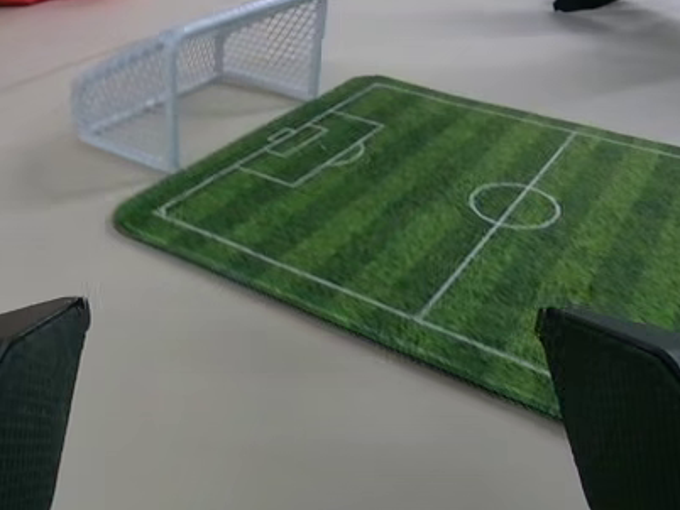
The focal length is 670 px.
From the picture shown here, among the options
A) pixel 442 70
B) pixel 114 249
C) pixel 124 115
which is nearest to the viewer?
pixel 114 249

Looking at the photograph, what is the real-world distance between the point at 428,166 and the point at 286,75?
11.2 centimetres

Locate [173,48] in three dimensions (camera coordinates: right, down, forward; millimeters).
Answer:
(-59, -73, 232)

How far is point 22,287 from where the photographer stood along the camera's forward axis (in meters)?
0.20

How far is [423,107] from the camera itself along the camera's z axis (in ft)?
1.09

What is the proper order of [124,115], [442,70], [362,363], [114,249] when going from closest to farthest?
[362,363]
[114,249]
[124,115]
[442,70]

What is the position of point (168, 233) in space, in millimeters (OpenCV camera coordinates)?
(-59, -7, 223)

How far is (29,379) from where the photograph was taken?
0.240 feet

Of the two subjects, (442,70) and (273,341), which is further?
(442,70)

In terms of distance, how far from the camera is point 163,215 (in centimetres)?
23.3

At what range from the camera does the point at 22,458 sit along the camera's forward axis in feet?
0.23

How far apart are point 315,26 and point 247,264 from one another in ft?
0.49

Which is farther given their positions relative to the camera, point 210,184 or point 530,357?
point 210,184

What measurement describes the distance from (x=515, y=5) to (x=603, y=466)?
473 millimetres

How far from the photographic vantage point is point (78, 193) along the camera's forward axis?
0.25 metres

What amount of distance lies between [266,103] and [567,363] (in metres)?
0.26

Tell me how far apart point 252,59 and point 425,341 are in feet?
0.79

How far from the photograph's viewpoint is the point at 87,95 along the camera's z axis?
0.898ft

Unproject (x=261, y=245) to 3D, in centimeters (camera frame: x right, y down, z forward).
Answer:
(-2.7, -0.3, 22.2)

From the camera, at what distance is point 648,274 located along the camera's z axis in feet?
0.73

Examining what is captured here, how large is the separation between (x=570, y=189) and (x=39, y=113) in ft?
0.78

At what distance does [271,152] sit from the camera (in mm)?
281

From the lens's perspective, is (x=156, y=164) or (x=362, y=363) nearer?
(x=362, y=363)
